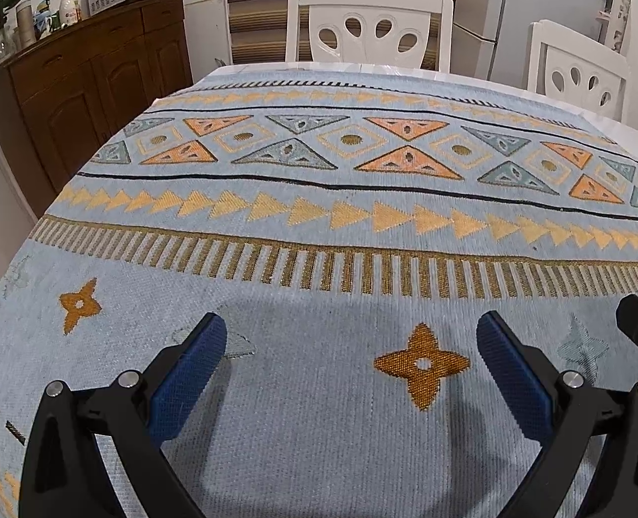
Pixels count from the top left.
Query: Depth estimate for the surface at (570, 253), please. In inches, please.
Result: approx. 6.5 inches
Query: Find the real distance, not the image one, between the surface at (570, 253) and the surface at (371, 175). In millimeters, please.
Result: approx. 162 millimeters
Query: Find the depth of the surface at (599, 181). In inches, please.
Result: approx. 8.5 inches
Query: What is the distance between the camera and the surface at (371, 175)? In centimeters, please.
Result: approx. 22.1 centimeters
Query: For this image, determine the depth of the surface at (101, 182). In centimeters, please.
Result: approx. 22.9 centimeters
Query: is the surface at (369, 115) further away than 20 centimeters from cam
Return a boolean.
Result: true
